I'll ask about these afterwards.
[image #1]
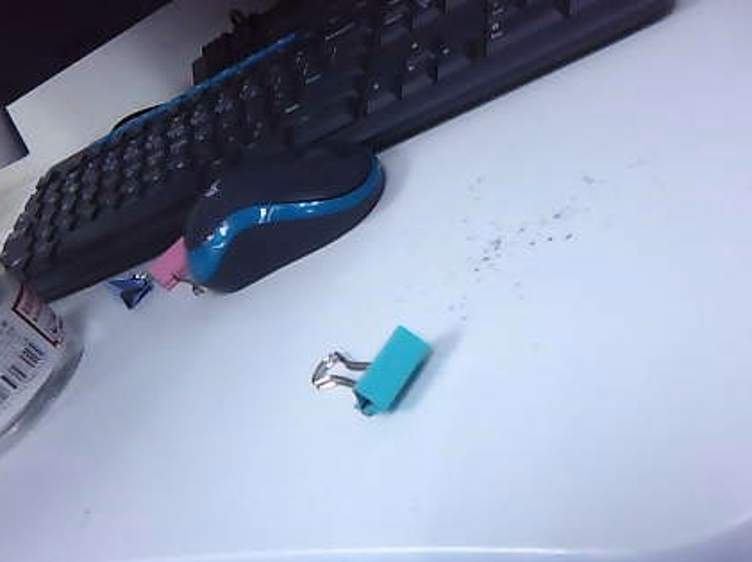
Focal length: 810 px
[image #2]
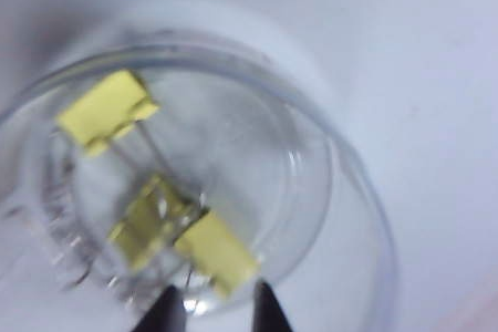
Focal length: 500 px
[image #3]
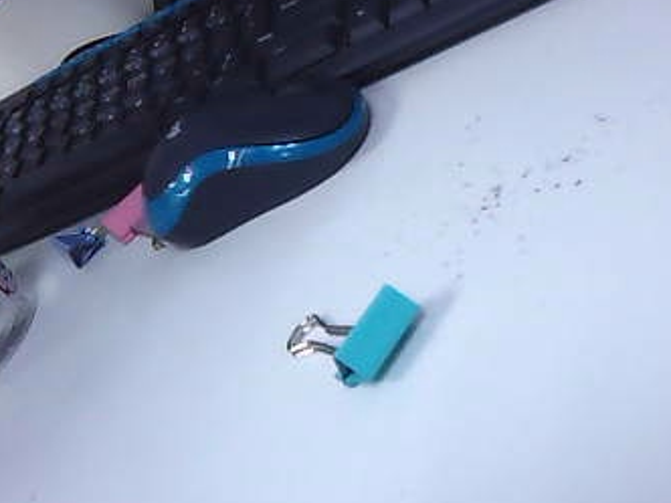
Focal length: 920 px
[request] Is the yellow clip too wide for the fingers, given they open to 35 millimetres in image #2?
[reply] Nope
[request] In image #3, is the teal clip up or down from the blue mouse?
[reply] Down
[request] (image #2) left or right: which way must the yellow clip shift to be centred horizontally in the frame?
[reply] Right
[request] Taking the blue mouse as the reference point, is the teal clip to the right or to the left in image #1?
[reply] Right
